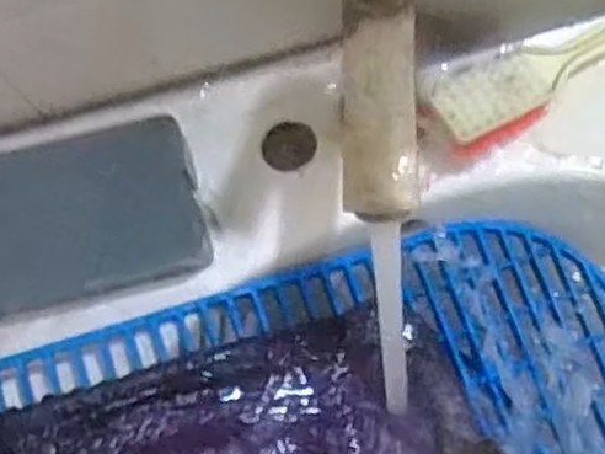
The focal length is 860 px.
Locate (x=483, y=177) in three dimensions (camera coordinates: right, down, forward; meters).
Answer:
(0.100, -0.027, 0.467)

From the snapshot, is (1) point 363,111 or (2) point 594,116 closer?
(1) point 363,111

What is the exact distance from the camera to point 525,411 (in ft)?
1.502

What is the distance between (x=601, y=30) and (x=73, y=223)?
30.5cm

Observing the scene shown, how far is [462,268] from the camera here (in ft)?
1.572

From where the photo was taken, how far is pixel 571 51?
457 mm

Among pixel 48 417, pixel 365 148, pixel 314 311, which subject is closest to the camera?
pixel 365 148

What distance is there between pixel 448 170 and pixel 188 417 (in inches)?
7.34

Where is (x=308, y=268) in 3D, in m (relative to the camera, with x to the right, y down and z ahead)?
(0.003, 0.023, 0.469)

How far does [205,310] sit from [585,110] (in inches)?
9.23

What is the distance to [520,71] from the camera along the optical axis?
1.458 feet

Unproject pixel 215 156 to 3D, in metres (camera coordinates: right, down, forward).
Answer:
(-0.047, -0.039, 0.480)

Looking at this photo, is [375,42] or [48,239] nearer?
[375,42]

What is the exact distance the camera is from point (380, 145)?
0.338m

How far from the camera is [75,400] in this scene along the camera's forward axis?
42.1 cm

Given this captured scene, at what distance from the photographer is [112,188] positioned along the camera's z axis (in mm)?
462

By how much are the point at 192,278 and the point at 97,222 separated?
0.191 ft

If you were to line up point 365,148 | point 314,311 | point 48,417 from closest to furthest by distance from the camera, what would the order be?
1. point 365,148
2. point 48,417
3. point 314,311

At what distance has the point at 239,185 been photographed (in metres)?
0.478

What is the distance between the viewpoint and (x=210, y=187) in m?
0.475

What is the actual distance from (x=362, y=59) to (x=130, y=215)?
17.1 centimetres

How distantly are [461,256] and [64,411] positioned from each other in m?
0.223

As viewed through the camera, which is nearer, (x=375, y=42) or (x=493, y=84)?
(x=375, y=42)
